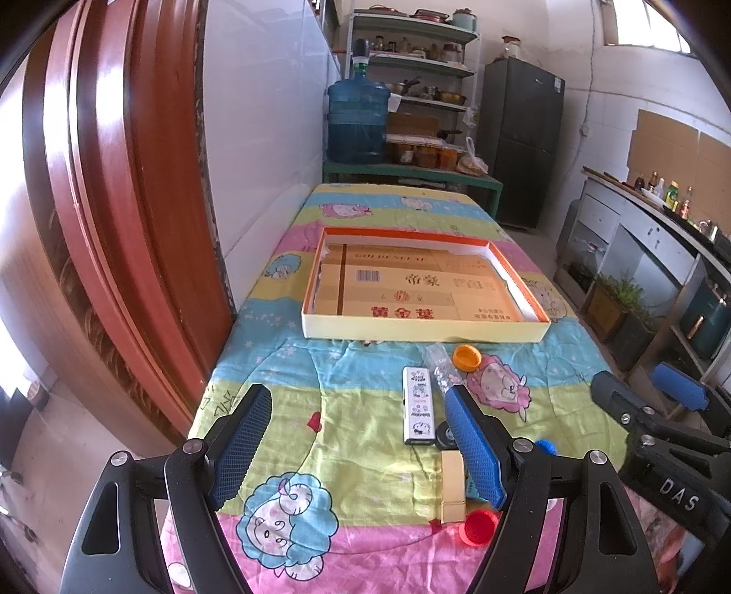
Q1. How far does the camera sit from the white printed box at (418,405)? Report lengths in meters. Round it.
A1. Depth: 0.24 meters.

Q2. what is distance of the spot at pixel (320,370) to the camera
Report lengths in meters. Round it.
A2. Approximately 0.27 meters.

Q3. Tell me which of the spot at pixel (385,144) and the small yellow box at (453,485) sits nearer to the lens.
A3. The small yellow box at (453,485) is in front.

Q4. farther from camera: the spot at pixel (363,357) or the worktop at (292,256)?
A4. Looks like the worktop at (292,256).

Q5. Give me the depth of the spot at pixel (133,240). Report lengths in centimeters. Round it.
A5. Around 16 centimeters.

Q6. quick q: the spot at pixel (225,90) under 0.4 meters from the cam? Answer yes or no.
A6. yes

